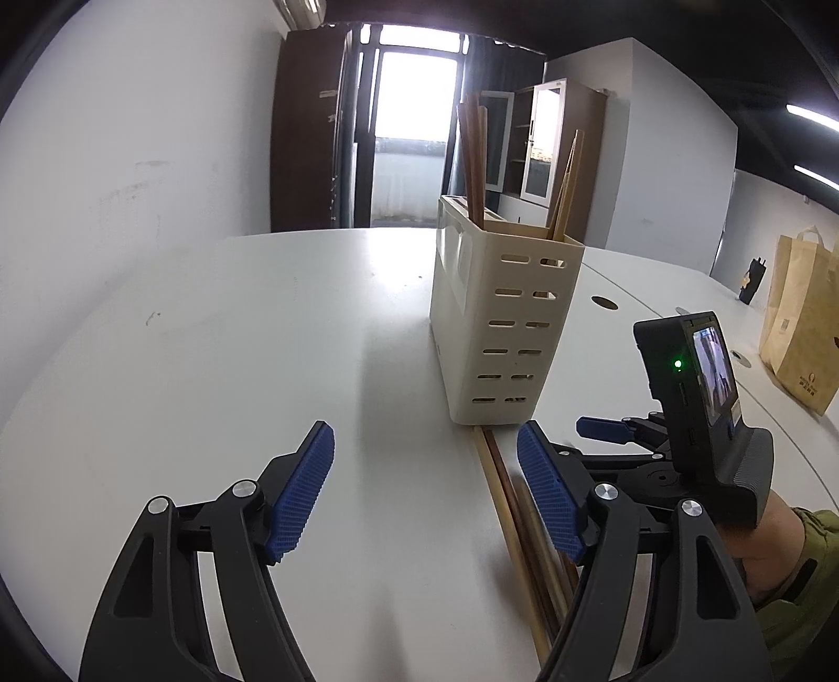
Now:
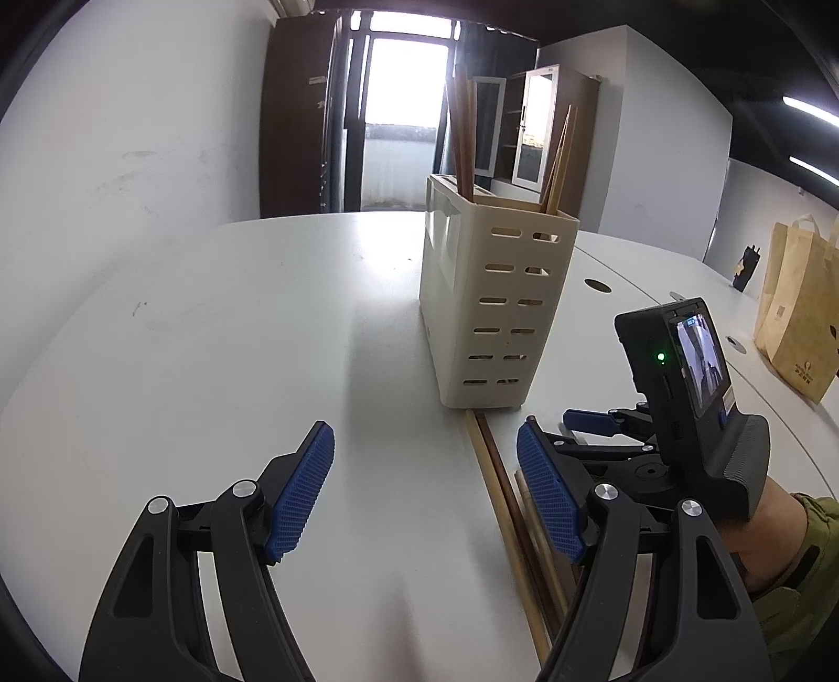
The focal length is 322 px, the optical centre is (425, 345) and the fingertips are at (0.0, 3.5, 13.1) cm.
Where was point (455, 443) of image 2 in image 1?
[463, 458]
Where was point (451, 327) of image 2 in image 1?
[461, 346]
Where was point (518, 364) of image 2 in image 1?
[526, 383]
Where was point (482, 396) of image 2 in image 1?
[490, 414]
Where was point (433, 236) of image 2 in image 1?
[445, 257]
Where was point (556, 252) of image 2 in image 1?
[563, 276]
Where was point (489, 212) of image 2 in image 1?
[499, 240]
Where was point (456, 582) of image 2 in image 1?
[461, 590]
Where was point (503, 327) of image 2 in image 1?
[511, 347]
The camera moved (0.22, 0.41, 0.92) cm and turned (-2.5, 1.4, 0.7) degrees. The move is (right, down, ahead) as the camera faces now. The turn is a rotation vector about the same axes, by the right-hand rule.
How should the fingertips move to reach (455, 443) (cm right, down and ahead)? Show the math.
Match in image 1: (463, 458)
Lens distortion: small
Corrected for the turn = (463, 458) rotated by (2.5, -1.4, -0.7) degrees = (456, 442)
Parallax in x = 456 - 455 = 1 px, too small to triangulate
Depth ≈ 23.9 cm
Right of the camera ≈ 2.3 cm
Down from the camera ≈ 7.5 cm
From the fingertips = (right, down, depth) - fingertips = (2.3, 7.5, 23.9) - (0.0, 3.5, 13.1) = (2.3, 4.0, 10.8) cm
Between the fingers? no
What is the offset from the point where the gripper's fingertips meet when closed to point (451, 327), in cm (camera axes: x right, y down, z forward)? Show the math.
Match in image 1: (461, 346)
Lens distortion: small
Corrected for the turn = (461, 346) rotated by (2.5, -1.4, -0.7) degrees = (453, 332)
Parallax in y = 332 - 327 = 5 px, too small to triangulate
Depth ≈ 22.8 cm
Right of the camera = (x - centre x) · depth / focal length = (451 - 425) · 22.8 / 322 = 1.8 cm
Down from the camera = (y - centre y) · depth / focal length = (327 - 345) · 22.8 / 322 = -1.3 cm
From the fingertips = (right, down, depth) - fingertips = (1.8, -1.3, 22.8) - (0.0, 3.5, 13.1) = (1.8, -4.8, 9.7) cm
Between the fingers? no
